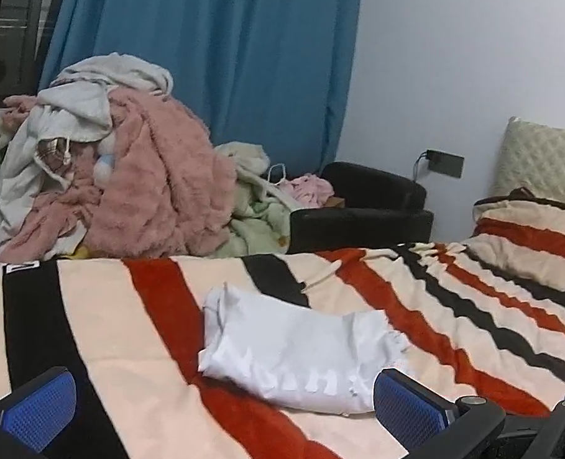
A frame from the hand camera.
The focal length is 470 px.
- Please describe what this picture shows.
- A folded white cloth lies on a striped bedspread in a bedroom, with a big heap of clothes and blankets, a dark armchair and a blue curtain behind it, and gripper parts at the bottom edge.
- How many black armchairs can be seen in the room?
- There is one black armchair.
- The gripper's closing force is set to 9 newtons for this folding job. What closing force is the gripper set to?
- 9 newtons
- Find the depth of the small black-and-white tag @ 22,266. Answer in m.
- 0.66 m.
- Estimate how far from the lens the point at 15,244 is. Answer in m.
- 1.18 m.
